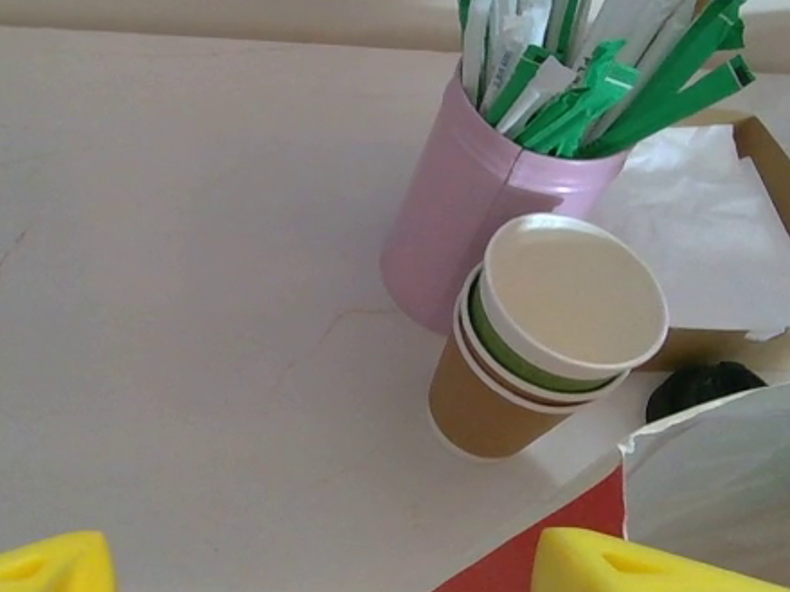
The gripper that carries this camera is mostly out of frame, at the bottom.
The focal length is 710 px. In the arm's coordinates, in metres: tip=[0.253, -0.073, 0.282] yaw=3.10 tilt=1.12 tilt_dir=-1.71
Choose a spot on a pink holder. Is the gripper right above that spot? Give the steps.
Pink holder: pixel (474, 182)
Where the gripper would land: below the picture
Gap right in the picture ≈ 0.109 m
Gap up in the picture ≈ 0.247 m
Picture right, in the arm's axes = (cos(yaw), sin(yaw)) = (cos(3.10), sin(3.10)) = (-0.999, 0.042)
Picture up, in the arm's axes = (-sin(yaw), cos(yaw)) = (-0.042, -0.999)
Move = gap right * picture right + gap up * picture up = 0.109 * (-0.999, 0.042) + 0.247 * (-0.042, -0.999) = (-0.119, -0.242) m
Target = tip + move = (0.253, -0.073) + (-0.119, -0.242) = (0.134, -0.315) m
Length of the move = sqrt((-0.119)^2 + (-0.242)^2) = 0.270 m
Lined up (within 0.02 m)? 0.270 >= 0.02, so no
